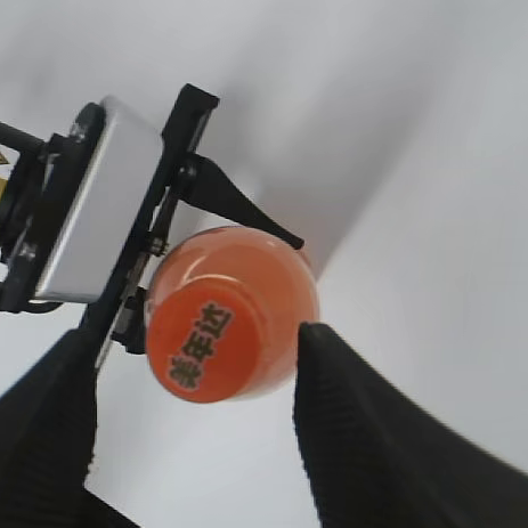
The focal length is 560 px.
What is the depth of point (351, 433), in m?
0.085
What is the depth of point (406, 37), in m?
0.344
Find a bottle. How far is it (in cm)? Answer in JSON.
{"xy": [230, 299], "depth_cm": 13.4}
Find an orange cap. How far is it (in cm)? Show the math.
Pixel: (203, 335)
Edges: (179, 291), (232, 396)
Size in the image = sqrt((232 - 179)^2 + (396 - 291)^2) = 118 px
Real size: about 2.8 cm
Depth = focal length * real size / size in the image = 560 * 2.8 / 118 = 13.3 cm
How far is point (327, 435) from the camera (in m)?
0.097
